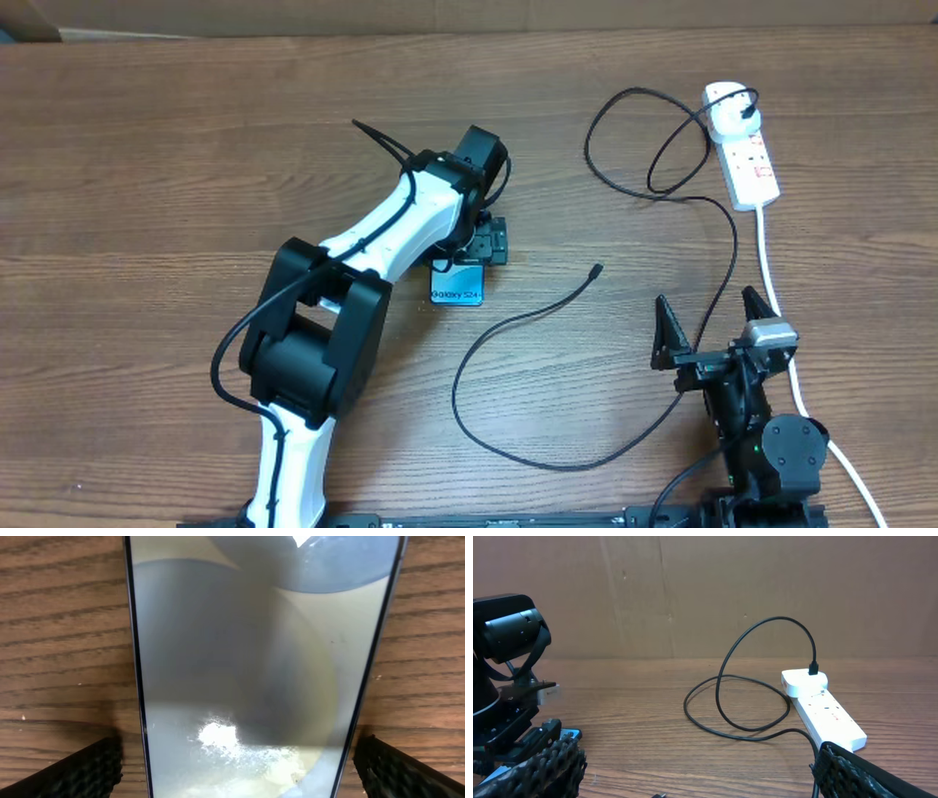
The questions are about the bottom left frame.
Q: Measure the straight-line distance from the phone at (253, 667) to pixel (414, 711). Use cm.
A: Best guess: 6.6cm.
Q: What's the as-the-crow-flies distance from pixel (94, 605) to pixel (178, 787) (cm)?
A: It's about 7.5cm.
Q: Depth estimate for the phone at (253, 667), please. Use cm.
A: About 7.7cm.
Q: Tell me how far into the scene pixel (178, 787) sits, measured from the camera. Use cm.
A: That's 9.5cm.
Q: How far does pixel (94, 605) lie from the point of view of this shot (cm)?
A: The depth is 7.7cm.
